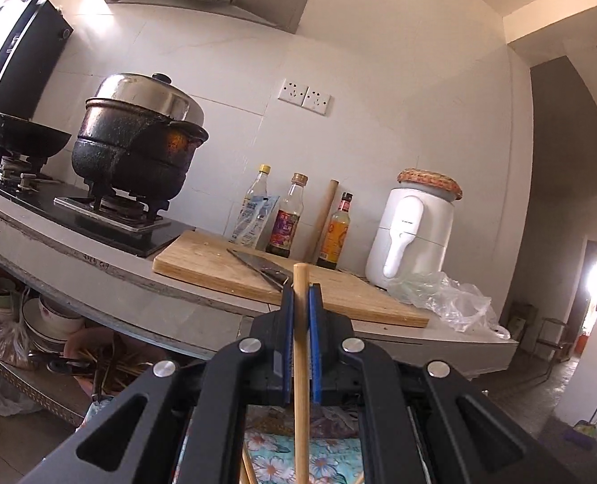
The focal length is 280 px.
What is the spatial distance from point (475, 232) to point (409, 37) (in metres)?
0.936

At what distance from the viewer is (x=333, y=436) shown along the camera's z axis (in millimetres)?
520

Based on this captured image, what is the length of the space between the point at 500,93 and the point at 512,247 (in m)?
0.851

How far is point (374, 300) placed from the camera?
48.4cm

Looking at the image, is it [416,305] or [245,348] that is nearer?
[245,348]

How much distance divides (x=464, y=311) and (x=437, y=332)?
9.2 cm

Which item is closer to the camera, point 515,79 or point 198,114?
point 198,114

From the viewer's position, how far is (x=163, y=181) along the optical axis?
468 millimetres

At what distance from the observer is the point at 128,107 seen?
0.362 metres

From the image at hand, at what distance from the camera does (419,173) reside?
2.364ft

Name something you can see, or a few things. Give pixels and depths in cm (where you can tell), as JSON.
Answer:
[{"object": "blackened steamer pot", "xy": [138, 142], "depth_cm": 39.3}, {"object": "cutting board", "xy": [210, 263]}]

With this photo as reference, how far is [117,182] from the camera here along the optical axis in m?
0.397

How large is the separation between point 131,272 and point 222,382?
0.279m

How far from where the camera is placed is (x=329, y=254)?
2.810 ft

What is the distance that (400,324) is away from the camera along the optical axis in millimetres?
412

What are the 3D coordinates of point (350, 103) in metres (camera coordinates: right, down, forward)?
(0.187, -0.492, 0.881)

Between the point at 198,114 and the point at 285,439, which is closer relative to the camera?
the point at 285,439

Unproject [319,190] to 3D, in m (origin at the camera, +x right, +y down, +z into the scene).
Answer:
(0.069, -0.168, 0.893)
